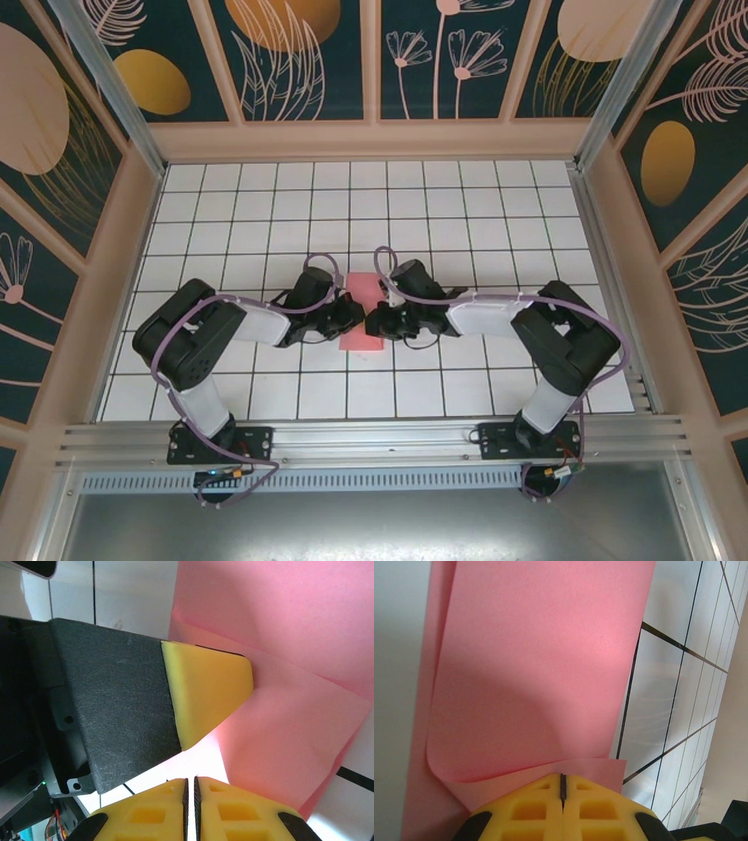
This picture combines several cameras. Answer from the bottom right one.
State the up/down offset of the paper at pixel (x=538, y=666) from the gripper's pointing line in the tool frame.
(A) up: 5 cm (B) down: 5 cm
(A)
Checking: how far is the paper at pixel (x=538, y=666) from my camera right now?
(A) 8 cm (B) 14 cm
(A)
